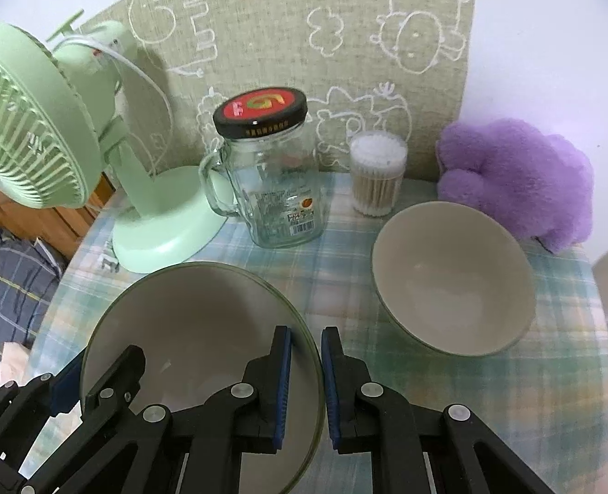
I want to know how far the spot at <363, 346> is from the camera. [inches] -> About 8.3 in.
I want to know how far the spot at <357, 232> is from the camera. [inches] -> About 11.1 in.
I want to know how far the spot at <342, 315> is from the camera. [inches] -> About 9.0 in.
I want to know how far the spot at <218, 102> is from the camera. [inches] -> About 11.7 in.
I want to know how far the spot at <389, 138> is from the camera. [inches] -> About 10.0 in.
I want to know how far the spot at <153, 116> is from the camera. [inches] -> About 12.4 in.
